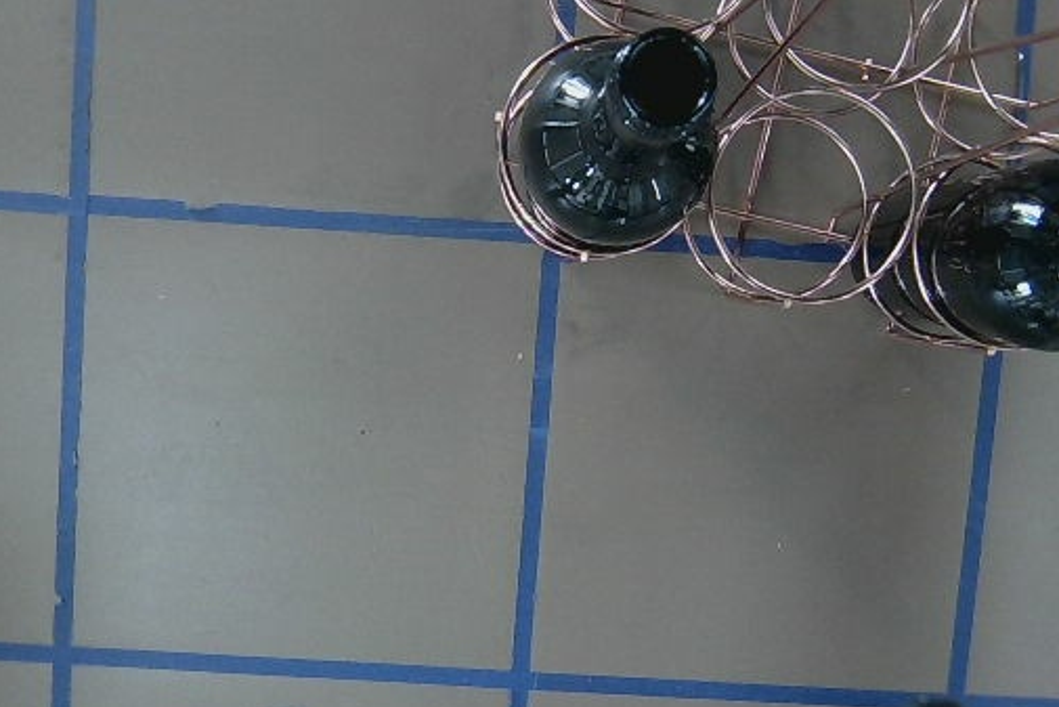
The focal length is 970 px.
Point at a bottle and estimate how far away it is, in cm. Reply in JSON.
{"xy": [615, 124], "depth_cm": 26.5}
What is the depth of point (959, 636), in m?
0.53
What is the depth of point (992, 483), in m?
0.52
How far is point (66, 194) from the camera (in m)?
0.50
